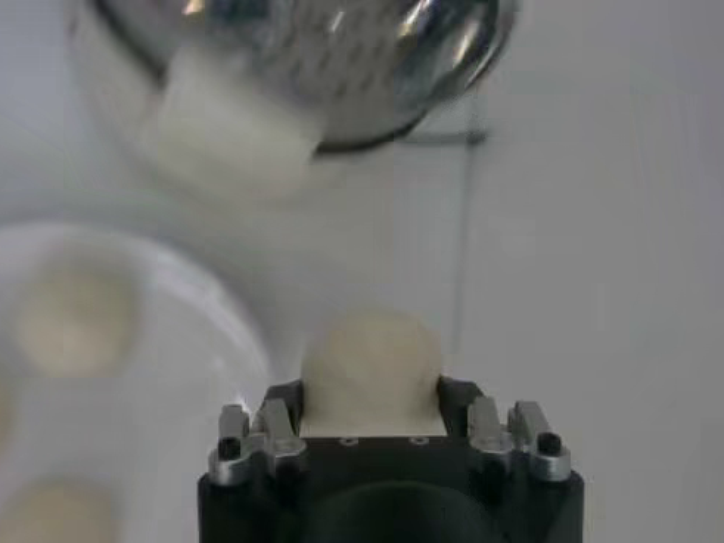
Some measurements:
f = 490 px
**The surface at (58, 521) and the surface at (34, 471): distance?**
4.1 cm

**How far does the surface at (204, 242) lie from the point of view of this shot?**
42.9 cm

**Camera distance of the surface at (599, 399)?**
66.5 cm

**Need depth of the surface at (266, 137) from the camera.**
25.7 cm

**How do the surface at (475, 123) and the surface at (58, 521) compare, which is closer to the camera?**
the surface at (58, 521)

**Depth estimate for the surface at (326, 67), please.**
33.8 cm

